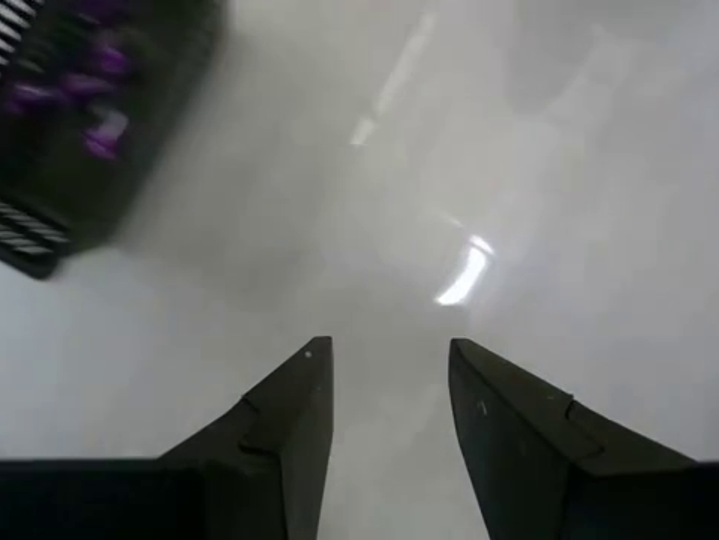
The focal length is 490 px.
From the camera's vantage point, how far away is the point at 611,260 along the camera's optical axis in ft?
0.78

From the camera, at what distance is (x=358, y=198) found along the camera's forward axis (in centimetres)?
23.7

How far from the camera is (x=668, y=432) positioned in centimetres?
23.4

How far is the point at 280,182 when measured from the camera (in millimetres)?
237

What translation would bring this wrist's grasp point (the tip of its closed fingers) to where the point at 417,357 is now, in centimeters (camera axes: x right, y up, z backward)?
(2.0, -2.2, -12.5)

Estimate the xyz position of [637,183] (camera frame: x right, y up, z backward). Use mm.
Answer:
(135, 42, -239)

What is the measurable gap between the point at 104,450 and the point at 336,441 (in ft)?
0.37

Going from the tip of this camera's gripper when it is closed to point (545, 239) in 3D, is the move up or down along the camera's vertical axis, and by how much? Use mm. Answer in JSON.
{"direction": "up", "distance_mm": 35}

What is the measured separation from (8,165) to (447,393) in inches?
9.43

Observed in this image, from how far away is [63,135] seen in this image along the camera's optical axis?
0.23 metres

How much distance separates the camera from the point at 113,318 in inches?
9.19

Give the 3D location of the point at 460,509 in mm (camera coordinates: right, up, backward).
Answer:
(48, -115, -232)

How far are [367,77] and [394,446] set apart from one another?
0.18m

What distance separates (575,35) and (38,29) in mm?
263

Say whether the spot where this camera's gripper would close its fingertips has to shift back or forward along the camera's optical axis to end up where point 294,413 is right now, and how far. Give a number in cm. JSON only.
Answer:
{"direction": "back", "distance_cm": 4.0}

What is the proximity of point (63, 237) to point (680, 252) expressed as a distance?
29.2 centimetres

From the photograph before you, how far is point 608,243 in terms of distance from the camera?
9.35 inches

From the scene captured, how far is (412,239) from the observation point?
0.24 metres

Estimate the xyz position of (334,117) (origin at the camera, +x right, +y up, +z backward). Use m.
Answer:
(-0.012, 0.075, -0.239)

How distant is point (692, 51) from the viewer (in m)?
0.24

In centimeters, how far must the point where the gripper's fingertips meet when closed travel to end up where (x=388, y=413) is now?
13.3

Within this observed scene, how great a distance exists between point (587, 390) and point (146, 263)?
0.22 meters
